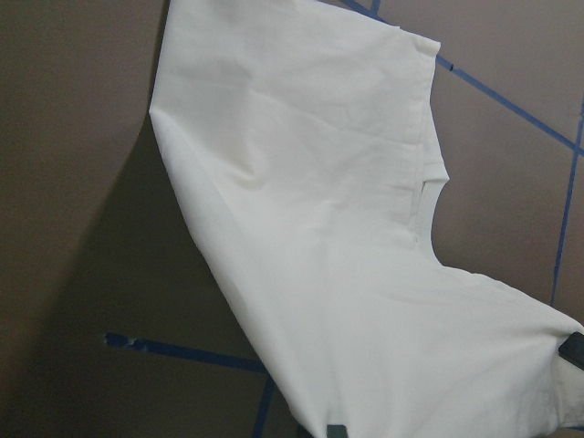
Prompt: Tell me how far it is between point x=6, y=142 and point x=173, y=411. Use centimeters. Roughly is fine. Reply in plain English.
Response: 25cm or so.

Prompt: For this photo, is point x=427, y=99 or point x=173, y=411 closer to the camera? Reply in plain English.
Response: Point x=173, y=411, I think.

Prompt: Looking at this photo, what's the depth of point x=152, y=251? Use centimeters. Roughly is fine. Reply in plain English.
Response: Approximately 36cm.

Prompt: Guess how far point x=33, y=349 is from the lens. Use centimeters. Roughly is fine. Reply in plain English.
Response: About 32cm from the camera.

